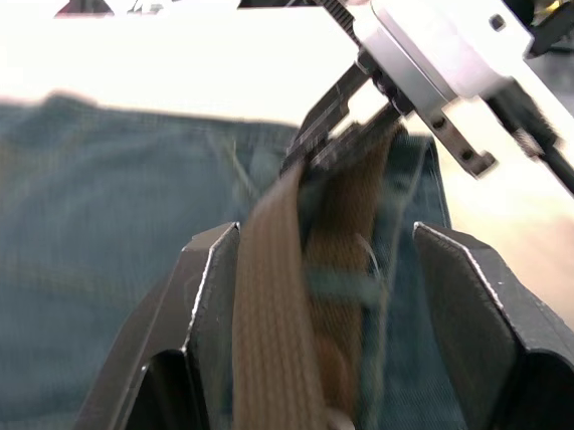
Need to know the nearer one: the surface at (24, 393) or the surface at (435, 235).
The surface at (435, 235).
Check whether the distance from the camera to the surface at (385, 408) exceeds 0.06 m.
Yes.
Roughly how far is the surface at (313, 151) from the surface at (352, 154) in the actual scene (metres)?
Around 0.023 m.
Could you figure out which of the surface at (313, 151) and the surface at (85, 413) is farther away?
The surface at (313, 151).
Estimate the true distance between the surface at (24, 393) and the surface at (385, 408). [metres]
Around 0.147 m.
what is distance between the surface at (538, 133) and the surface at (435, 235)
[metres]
Around 0.087 m.
